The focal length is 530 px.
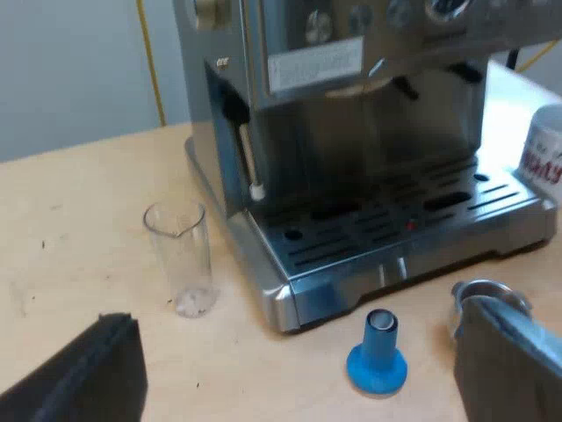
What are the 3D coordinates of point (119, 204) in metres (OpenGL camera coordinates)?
(-0.207, 0.024, -0.658)

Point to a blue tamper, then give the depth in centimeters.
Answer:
(378, 351), 42.1 centimeters

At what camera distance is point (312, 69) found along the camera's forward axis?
0.359 metres

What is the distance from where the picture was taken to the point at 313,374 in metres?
0.460

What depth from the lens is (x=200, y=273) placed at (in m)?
0.486

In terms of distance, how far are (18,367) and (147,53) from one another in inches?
32.27

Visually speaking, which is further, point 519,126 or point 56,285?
point 519,126

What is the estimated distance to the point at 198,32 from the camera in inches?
17.70

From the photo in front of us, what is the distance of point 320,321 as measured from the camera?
50.4cm

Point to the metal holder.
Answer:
[486,294]

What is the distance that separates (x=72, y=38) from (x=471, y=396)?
1130mm

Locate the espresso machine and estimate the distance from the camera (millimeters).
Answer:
[351, 133], 547 millimeters

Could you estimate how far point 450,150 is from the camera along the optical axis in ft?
2.027

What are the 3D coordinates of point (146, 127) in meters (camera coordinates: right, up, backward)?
(-0.327, 0.223, -1.229)

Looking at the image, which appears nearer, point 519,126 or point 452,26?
point 452,26

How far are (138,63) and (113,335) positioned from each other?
1139 millimetres

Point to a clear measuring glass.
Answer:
[181,258]

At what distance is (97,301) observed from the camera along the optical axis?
21.03 inches

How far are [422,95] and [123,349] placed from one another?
0.508 meters

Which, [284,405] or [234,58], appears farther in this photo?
[284,405]

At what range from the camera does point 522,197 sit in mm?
549
